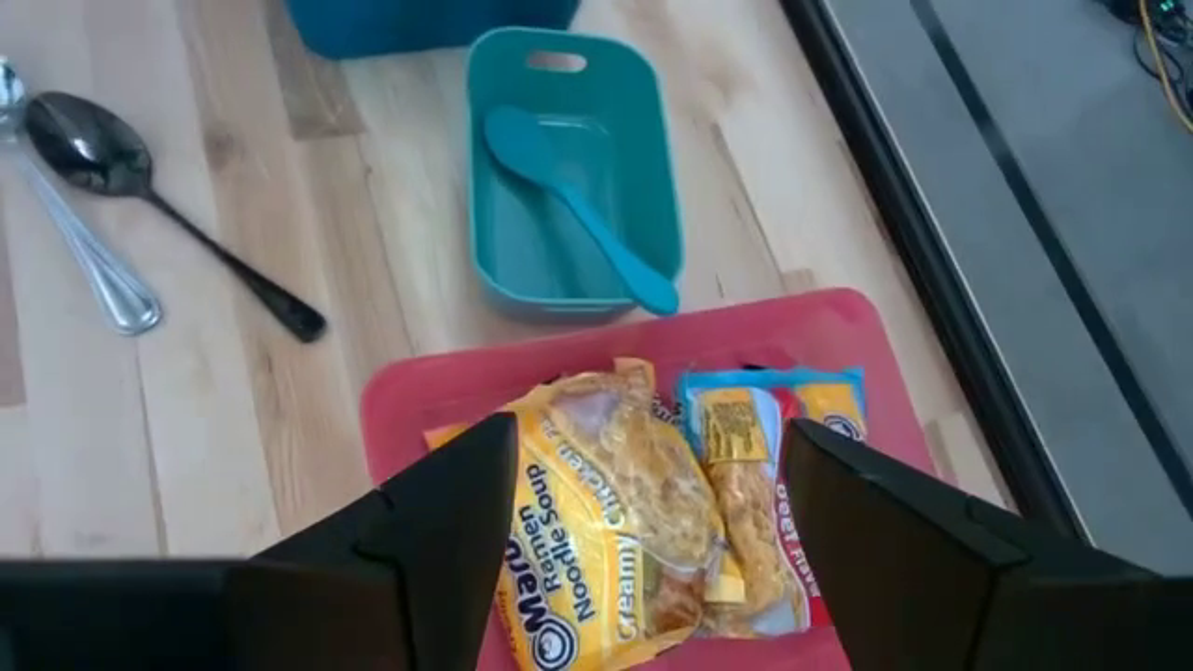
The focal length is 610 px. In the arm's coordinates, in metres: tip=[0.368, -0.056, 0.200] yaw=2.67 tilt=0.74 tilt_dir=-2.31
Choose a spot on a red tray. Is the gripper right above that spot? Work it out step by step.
Red tray: pixel (813, 328)
Going straight down, the gripper lands at: (527, 511)
Gap right in the picture ≈ 0.154 m
Gap up in the picture ≈ 0.100 m
Picture right, in the arm's axes = (cos(yaw), sin(yaw)) = (cos(2.67), sin(2.67)) = (-0.891, 0.454)
Picture up, in the arm's axes = (-sin(yaw), cos(yaw)) = (-0.454, -0.891)
Move = gap right × picture right + gap up × picture up = 0.154 × (-0.891, 0.454) + 0.100 × (-0.454, -0.891) = (-0.183, -0.019) m
New position = tip + move = (0.368, -0.056) + (-0.183, -0.019) = (0.185, -0.075) m
Length of the move = √((-0.183)² + (-0.019)²) = 0.184 m
Lined up (within 0.02 m)? 0.184 ≥ 0.02, so no
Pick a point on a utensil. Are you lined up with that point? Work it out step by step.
Utensil: pixel (94, 150)
Going straight down, the gripper lands at: (527, 511)
Gap right in the picture ≈ -0.211 m
Gap up in the picture ≈ 0.162 m
Picture right, in the arm's axes = (cos(yaw), sin(yaw)) = (cos(2.67), sin(2.67)) = (-0.891, 0.454)
Picture up, in the arm's axes = (-sin(yaw), cos(yaw)) = (-0.454, -0.891)
Move = gap right × picture right + gap up × picture up = -0.211 × (-0.891, 0.454) + 0.162 × (-0.454, -0.891) = (0.114, -0.240) m
New position = tip + move = (0.368, -0.056) + (0.114, -0.240) = (0.482, -0.296) m
Length of the move = √(0.114² + (-0.240)²) = 0.266 m
Lined up (within 0.02 m)? 0.266 ≥ 0.02, so no
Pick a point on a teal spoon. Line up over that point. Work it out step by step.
Teal spoon: pixel (515, 138)
Going straight down, the gripper lands at: (527, 511)
Gap right in the picture ≈ -0.013 m
Gap up in the picture ≈ 0.212 m
Picture right, in the arm's axes = (cos(yaw), sin(yaw)) = (cos(2.67), sin(2.67)) = (-0.891, 0.454)
Picture up, in the arm's axes = (-sin(yaw), cos(yaw)) = (-0.454, -0.891)
Move = gap right × picture right + gap up × picture up = -0.013 × (-0.891, 0.454) + 0.212 × (-0.454, -0.891) = (-0.085, -0.195) m
New position = tip + move = (0.368, -0.056) + (-0.085, -0.195) = (0.283, -0.251) m
Length of the move = √((-0.085)² + (-0.195)²) = 0.213 m
Lined up already (within 0.02 m)? 0.213 ≥ 0.02, so no
